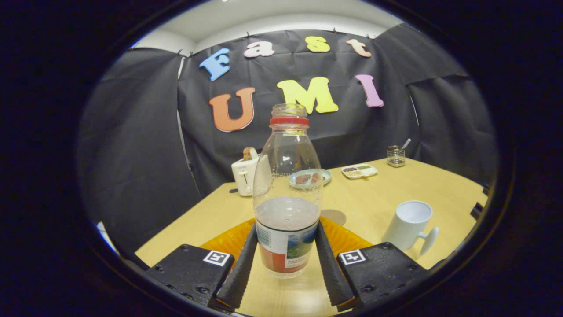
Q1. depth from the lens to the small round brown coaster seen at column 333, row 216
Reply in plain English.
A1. Its depth is about 0.339 m.

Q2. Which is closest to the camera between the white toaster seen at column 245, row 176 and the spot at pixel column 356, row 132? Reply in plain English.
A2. The white toaster seen at column 245, row 176 is the nearer one.

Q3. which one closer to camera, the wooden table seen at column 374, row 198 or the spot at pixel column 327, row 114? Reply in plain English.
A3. The wooden table seen at column 374, row 198, by the look of it.

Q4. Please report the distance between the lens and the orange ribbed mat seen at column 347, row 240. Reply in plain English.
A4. Estimated at 0.091 m.

